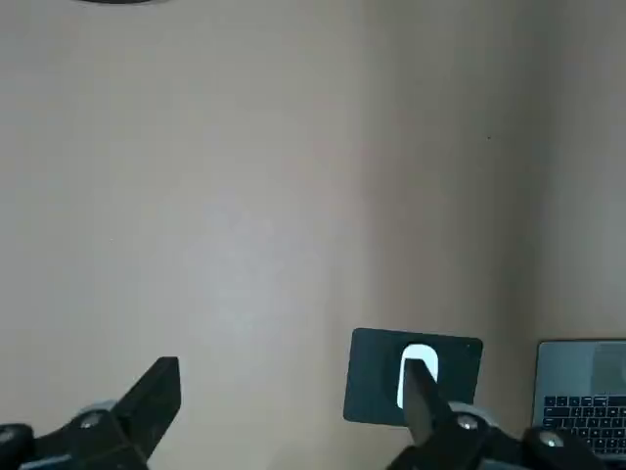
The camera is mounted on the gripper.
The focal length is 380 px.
Looking at this photo, what's the depth of the surface at 603,64? A rough figure will do. Answer in a sentence.
Answer:
Along the camera's viewing axis, the surface at 603,64 is 21 inches out.
Looking at this photo, what's the depth of the surface at 484,293? A rough figure will do. Answer in a sentence.
Answer:
Along the camera's viewing axis, the surface at 484,293 is 23 inches out.
Looking at this photo, what's the depth of the surface at 114,192? A rough figure will do. Answer in a sentence.
Answer:
Along the camera's viewing axis, the surface at 114,192 is 23 inches out.
Looking at this photo, what's the depth of the surface at 179,30? A rough figure will do. Answer in a sentence.
Answer:
Along the camera's viewing axis, the surface at 179,30 is 21 inches out.
Looking at this photo, what's the depth of the surface at 309,268? A rough figure will do. Answer in a sentence.
Answer:
Along the camera's viewing axis, the surface at 309,268 is 23 inches out.
